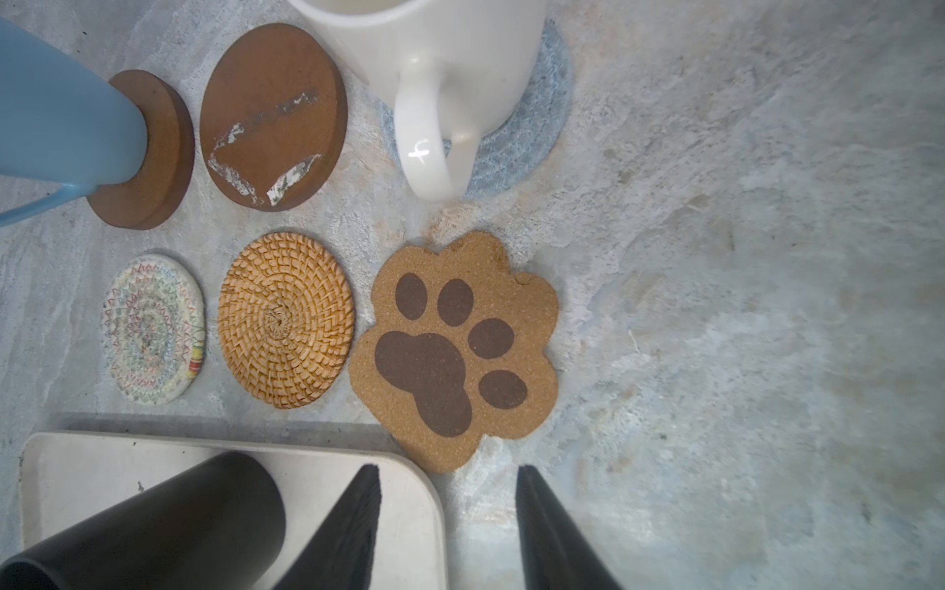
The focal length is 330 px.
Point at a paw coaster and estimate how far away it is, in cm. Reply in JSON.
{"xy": [454, 377], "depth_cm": 18.2}
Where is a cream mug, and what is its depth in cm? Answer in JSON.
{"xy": [441, 56], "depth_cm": 9.4}
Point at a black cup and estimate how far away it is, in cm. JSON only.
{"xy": [198, 533], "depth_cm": 17.5}
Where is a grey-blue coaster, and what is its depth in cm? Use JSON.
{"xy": [517, 146], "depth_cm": 17.2}
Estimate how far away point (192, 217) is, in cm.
24.5
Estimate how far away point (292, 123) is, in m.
0.205
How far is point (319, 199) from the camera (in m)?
0.213
